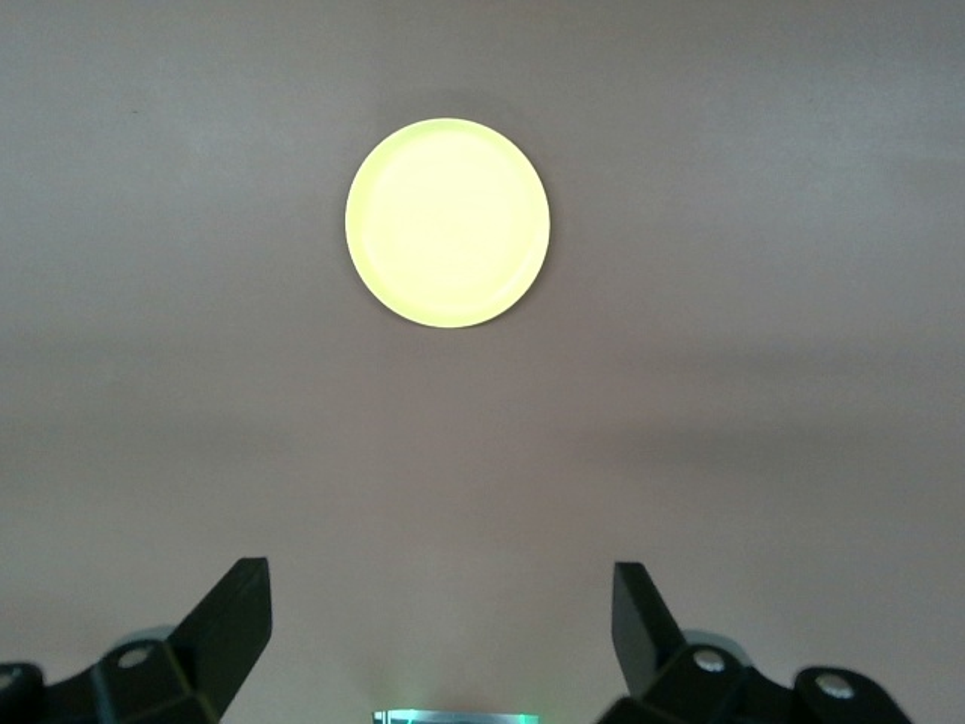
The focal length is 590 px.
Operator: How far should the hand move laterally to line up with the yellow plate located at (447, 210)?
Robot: left 2.2 centimeters
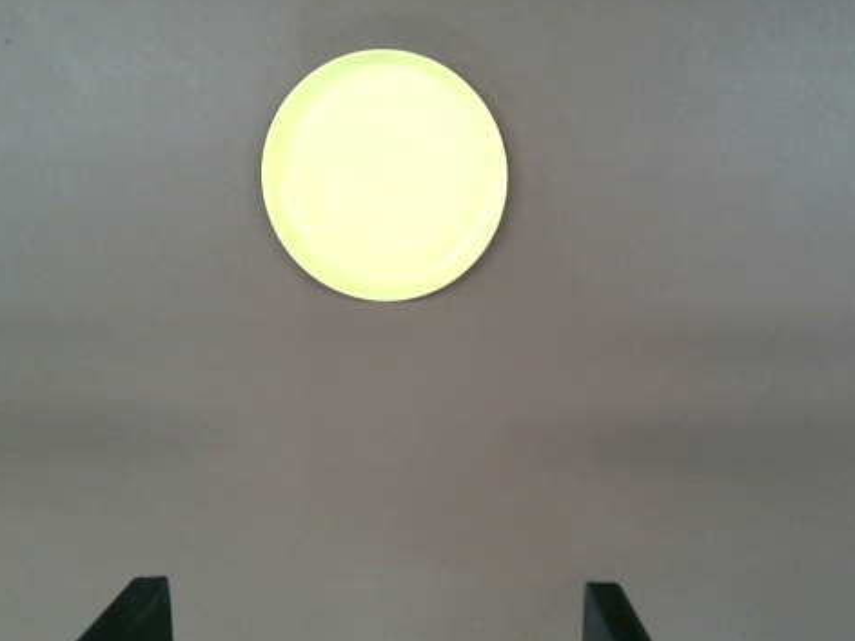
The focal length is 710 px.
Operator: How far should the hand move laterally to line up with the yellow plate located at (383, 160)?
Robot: left 2.2 centimeters
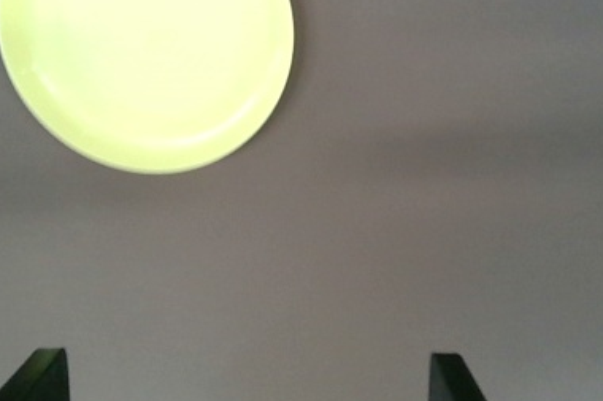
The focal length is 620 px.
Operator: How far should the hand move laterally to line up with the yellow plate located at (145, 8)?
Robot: left 8.3 centimeters
